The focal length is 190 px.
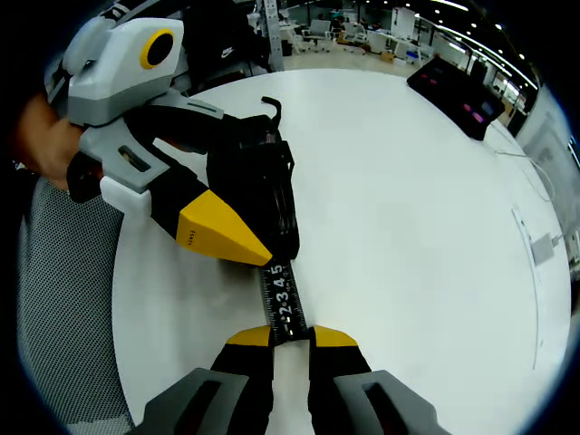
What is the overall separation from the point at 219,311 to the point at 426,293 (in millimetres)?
170

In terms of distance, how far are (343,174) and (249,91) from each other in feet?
0.904

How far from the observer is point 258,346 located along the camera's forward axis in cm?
7.7

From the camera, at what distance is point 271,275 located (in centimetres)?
12.2

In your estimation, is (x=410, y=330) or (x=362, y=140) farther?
(x=362, y=140)

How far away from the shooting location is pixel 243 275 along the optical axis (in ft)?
0.482

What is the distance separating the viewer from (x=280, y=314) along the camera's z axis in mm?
110

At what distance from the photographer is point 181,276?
0.485 ft

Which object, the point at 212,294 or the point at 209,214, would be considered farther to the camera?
the point at 212,294

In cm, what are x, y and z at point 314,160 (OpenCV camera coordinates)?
(2.3, -7.2, 18.9)

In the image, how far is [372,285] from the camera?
0.442 feet

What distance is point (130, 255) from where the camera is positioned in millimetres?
160

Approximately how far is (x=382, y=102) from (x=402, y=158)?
0.483 ft

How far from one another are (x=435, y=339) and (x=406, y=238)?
0.095 meters

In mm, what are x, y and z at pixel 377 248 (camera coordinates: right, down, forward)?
(70, 15, 147)

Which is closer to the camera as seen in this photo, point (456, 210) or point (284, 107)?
point (456, 210)

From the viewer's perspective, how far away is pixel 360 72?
1.074ft

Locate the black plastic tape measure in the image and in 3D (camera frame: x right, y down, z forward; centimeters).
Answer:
(257, 173), at (-1.9, -3.1, 10.0)
